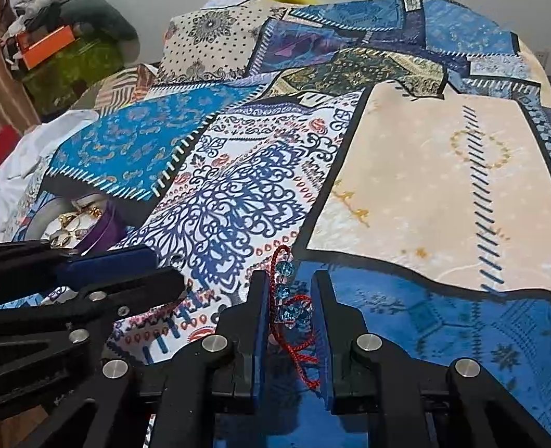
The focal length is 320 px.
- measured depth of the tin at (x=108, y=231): 0.234 metres
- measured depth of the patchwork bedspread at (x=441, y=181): 0.199 metres
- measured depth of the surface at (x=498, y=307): 0.122 metres
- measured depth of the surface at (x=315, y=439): 0.089 metres
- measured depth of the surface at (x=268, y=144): 0.227 metres
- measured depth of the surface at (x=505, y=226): 0.163 metres
